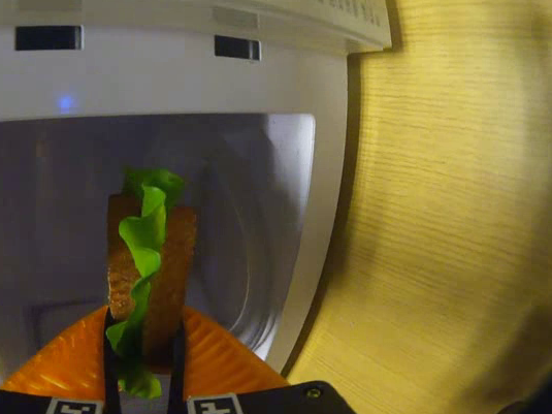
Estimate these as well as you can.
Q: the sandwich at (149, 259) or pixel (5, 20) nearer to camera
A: Pixel (5, 20)
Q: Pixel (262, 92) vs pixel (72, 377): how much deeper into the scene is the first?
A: 67 mm
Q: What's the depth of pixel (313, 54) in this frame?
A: 152 mm
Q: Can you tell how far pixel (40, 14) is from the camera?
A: 60 mm
